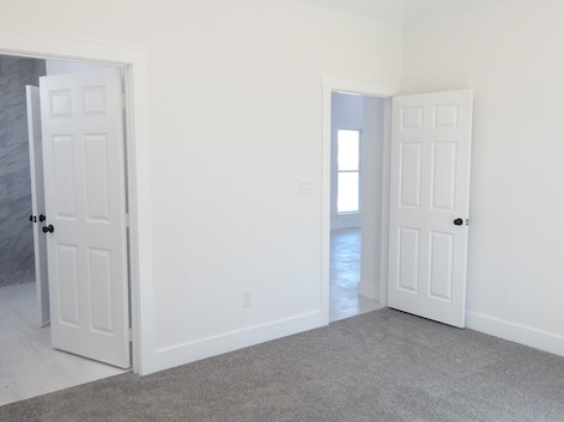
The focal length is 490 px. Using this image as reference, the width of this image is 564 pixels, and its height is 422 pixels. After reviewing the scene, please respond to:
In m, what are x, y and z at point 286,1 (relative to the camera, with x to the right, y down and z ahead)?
(0.04, -1.64, 3.78)

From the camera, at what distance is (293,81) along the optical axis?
389 centimetres

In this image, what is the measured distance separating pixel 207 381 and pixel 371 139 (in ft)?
9.51

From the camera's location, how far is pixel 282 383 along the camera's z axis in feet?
10.5

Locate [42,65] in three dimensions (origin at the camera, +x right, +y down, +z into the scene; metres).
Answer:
(-3.02, -1.85, 6.26)

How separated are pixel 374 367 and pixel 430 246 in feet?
4.52

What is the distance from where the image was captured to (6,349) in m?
3.79

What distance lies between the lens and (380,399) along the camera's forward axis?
294 cm

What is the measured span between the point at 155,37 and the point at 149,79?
0.91 ft

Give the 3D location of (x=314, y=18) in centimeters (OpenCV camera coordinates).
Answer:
(27, -158, 395)

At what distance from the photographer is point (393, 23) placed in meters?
4.45

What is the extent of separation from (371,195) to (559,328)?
6.89 feet

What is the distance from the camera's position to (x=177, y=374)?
3.34 metres

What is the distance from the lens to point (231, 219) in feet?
12.0

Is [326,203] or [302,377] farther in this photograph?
[326,203]

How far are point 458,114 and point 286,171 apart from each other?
1.52 m

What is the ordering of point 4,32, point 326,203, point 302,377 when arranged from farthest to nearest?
point 326,203 > point 302,377 > point 4,32

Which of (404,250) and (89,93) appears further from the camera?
(404,250)

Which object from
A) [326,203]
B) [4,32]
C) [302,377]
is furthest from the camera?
[326,203]

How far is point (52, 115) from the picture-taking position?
361 cm

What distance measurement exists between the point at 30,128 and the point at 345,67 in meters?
2.67

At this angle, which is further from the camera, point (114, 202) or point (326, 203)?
point (326, 203)

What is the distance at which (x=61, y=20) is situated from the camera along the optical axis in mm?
2868
